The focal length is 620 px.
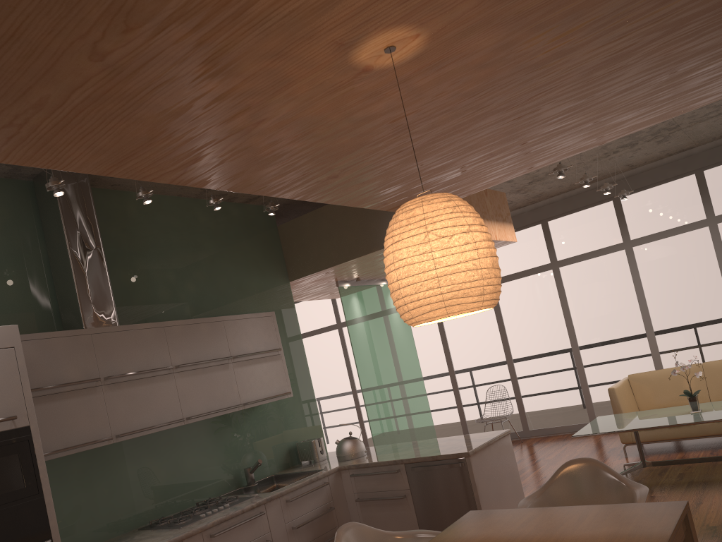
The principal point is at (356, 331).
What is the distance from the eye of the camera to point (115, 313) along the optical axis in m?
4.25

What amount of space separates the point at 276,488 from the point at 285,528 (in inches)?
36.1

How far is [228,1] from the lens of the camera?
71.9 inches

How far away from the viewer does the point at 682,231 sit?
8.03 m

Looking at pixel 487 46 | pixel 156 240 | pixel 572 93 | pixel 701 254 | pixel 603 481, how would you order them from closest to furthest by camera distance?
1. pixel 487 46
2. pixel 572 93
3. pixel 603 481
4. pixel 156 240
5. pixel 701 254

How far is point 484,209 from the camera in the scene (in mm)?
6440

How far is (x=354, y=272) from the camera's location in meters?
6.48

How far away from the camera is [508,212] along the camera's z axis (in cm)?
699

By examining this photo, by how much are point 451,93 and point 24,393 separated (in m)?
2.63

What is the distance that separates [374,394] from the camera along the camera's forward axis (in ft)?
22.9

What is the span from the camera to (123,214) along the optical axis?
4805 millimetres

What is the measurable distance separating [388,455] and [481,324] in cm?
515

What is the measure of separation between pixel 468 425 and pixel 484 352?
1246mm

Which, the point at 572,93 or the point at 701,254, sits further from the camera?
the point at 701,254

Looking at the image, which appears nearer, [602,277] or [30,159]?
[30,159]

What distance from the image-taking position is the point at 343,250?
5762mm

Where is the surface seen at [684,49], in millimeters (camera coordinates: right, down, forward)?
(1567, -1348, 2973)

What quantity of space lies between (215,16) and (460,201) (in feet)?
3.23

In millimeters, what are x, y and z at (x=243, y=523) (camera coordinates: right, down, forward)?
(-752, 1275, 4141)

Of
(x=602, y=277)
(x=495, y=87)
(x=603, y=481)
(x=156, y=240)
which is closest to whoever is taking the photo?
(x=495, y=87)

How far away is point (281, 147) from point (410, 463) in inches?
103

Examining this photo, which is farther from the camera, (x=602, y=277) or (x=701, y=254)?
(x=602, y=277)

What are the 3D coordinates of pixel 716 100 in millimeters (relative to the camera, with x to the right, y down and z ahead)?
(2271, -1457, 3929)
